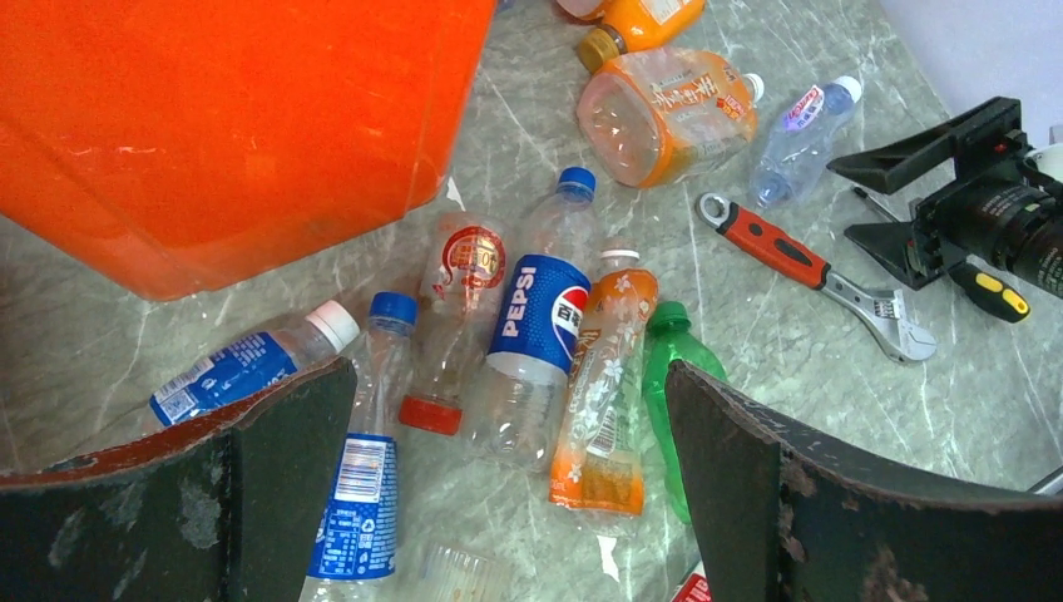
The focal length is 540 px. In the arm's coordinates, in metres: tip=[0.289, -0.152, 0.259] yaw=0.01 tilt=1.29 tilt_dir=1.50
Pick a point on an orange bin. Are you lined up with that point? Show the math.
Orange bin: at (231, 128)
Where the gripper would land if lowered straight down: (431, 461)
Error right in the image ≈ -0.112 m
Error up in the image ≈ 0.121 m
Image right, in the arm's axes = (cos(yaw), sin(yaw)) = (cos(0.01), sin(0.01)) = (1.000, 0.010)
Image up, in the arm's axes = (-sin(yaw), cos(yaw)) = (-0.010, 1.000)
Move = error right · image right + error up · image up = -0.112 · (1.000, 0.010) + 0.121 · (-0.010, 1.000) = (-0.113, 0.120) m
New position = tip + move = (0.289, -0.152) + (-0.113, 0.120) = (0.176, -0.032) m
Length of the move = √((-0.113)² + 0.120²) = 0.165 m
Lined up (within 0.02 m)? 0.165 ≥ 0.02, so no
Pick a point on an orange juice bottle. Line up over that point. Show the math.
Orange juice bottle: at (596, 473)
Where the gripper would land if lowered straight down: (431, 461)
Error right in the image ≈ 0.105 m
Error up in the image ≈ -0.008 m
Image right, in the arm's axes = (cos(yaw), sin(yaw)) = (cos(0.01), sin(0.01)) = (1.000, 0.010)
Image up, in the arm's axes = (-sin(yaw), cos(yaw)) = (-0.010, 1.000)
Move = error right · image right + error up · image up = 0.105 · (1.000, 0.010) + (-0.008) · (-0.010, 1.000) = (0.105, -0.007) m
New position = tip + move = (0.289, -0.152) + (0.105, -0.007) = (0.394, -0.159) m
Length of the move = √(0.105² + (-0.007)²) = 0.105 m
Lined up before the move (within 0.02 m)? 0.105 ≥ 0.02, so no
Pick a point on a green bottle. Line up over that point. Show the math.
Green bottle: at (670, 341)
Where the gripper would land if lowered straight down: (431, 461)
Error right in the image ≈ 0.167 m
Error up in the image ≈ 0.088 m
Image right, in the arm's axes = (cos(yaw), sin(yaw)) = (cos(0.01), sin(0.01)) = (1.000, 0.010)
Image up, in the arm's axes = (-sin(yaw), cos(yaw)) = (-0.010, 1.000)
Move = error right · image right + error up · image up = 0.167 · (1.000, 0.010) + 0.088 · (-0.010, 1.000) = (0.166, 0.090) m
New position = tip + move = (0.289, -0.152) + (0.166, 0.090) = (0.455, -0.062) m
Length of the move = √(0.166² + 0.090²) = 0.189 m
Lined up before the move (within 0.02 m)? 0.189 ≥ 0.02, so no
